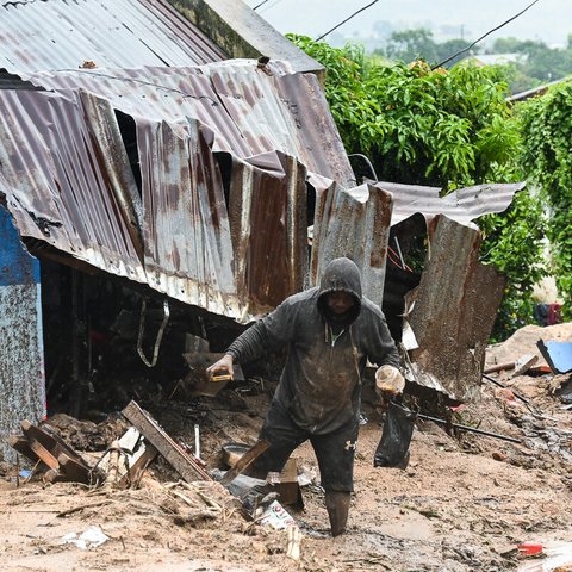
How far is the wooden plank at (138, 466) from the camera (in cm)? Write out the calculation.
Endpoints: (152, 445), (124, 488)
True size ≈ 35.9 cm
Apparent size = √((152 - 124)² + (488 - 445)²) = 51 px
Focal length ≈ 2270 px
Distance = focal length × true size / apparent size = 2270 × 35.9 / 51 = 1597.9 cm
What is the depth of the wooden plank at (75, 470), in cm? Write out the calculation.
Endpoints: (57, 459), (94, 477)
True size ≈ 28.1 cm
Apparent size = √((94 - 57)² + (477 - 459)²) = 41 px
Distance = focal length × true size / apparent size = 2270 × 28.1 / 41 = 1555.8 cm
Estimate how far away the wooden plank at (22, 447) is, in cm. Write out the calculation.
Endpoints: (12, 437), (39, 459)
True size ≈ 24.6 cm
Apparent size = √((39 - 12)² + (459 - 437)²) = 35 px
Distance = focal length × true size / apparent size = 2270 × 24.6 / 35 = 1595.5 cm
